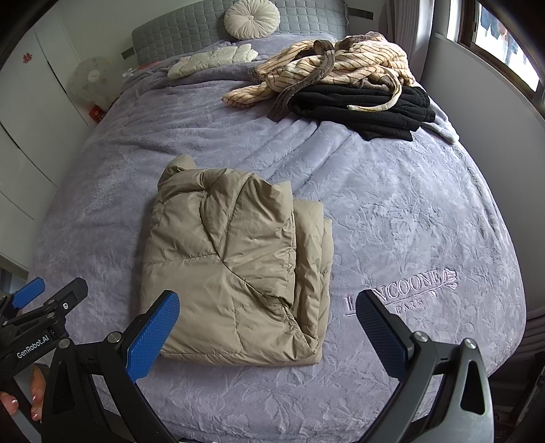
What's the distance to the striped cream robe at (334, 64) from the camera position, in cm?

Close to 42 centimetres.

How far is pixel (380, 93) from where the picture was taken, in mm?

444 millimetres from the camera.

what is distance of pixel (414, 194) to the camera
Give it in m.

I'd estimate 0.38 metres.

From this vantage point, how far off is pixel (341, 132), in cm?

Roughly 48 centimetres from the viewpoint.

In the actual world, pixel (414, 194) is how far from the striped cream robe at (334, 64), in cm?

It's about 41 centimetres.

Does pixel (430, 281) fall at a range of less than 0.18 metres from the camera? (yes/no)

no

